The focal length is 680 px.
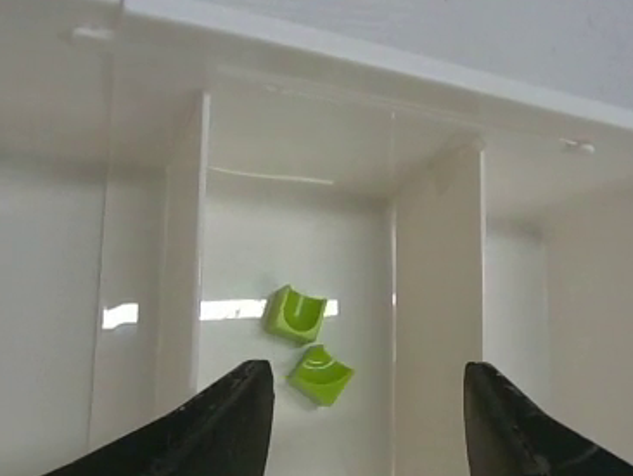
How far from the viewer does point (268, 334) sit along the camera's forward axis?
0.244 meters

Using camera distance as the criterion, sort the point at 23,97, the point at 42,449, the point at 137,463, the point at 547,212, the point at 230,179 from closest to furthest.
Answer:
the point at 137,463 < the point at 23,97 < the point at 42,449 < the point at 230,179 < the point at 547,212

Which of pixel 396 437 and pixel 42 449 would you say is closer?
pixel 42 449

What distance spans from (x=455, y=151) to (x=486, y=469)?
0.428ft

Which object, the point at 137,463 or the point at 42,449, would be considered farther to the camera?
the point at 42,449

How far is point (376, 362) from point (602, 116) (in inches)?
4.72

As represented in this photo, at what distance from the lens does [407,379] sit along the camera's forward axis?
25.3cm

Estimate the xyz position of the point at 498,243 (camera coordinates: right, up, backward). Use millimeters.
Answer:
(79, -2, -286)

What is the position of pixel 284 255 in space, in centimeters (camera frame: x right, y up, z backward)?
(-1.1, -0.7, -25.2)

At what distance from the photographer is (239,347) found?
239 mm

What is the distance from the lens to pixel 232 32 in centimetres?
16.1

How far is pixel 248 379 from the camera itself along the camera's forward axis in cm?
12.9

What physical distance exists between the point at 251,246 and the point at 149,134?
5.6cm

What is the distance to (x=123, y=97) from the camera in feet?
0.622

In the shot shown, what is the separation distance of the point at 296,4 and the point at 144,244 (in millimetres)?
117

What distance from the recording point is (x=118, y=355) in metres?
0.228

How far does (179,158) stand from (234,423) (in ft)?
0.396

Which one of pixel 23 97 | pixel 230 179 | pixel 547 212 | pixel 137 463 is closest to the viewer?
pixel 137 463

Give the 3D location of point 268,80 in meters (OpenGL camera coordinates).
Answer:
(-0.012, 0.040, -0.181)

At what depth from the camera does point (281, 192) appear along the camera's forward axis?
9.96 inches

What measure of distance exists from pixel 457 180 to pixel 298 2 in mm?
110

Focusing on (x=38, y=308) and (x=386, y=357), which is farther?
(x=386, y=357)

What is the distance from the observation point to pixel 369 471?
245 mm
